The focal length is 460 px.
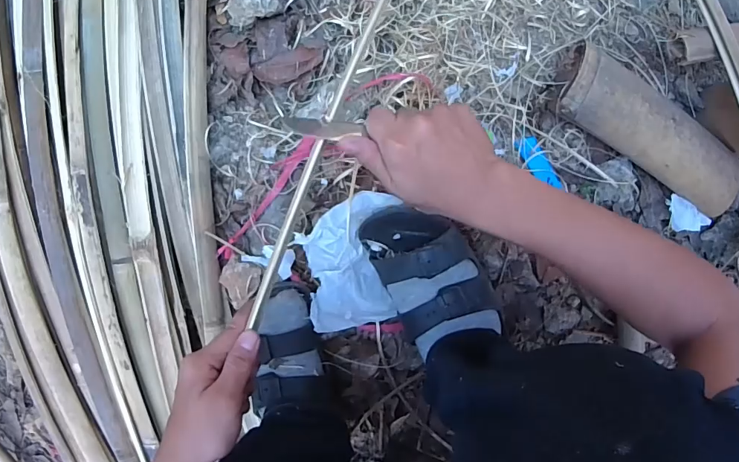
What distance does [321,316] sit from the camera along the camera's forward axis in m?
0.49

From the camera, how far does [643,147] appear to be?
1.417 feet

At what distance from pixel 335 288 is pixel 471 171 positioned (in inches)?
8.45

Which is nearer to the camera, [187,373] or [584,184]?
[187,373]

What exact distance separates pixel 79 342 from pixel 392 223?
1.311ft

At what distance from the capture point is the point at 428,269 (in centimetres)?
45.6

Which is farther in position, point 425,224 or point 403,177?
point 425,224

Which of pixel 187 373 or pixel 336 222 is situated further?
pixel 336 222

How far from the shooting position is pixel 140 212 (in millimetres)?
465

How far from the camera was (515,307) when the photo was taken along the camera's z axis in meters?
0.53

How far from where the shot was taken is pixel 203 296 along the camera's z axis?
50.2cm

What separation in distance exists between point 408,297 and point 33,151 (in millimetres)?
462

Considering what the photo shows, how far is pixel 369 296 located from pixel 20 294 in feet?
1.42

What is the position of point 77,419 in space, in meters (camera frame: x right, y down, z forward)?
(-0.375, 0.253, 0.473)

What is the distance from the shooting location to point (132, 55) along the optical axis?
443 millimetres

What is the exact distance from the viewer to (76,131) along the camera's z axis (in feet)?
1.38

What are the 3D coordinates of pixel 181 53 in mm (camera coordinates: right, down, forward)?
(-214, -203, 467)

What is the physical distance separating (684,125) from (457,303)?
0.33 metres

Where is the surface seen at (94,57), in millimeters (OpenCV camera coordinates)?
(-311, -196, 426)

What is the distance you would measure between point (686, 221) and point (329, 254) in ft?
1.49

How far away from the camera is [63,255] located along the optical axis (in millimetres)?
445
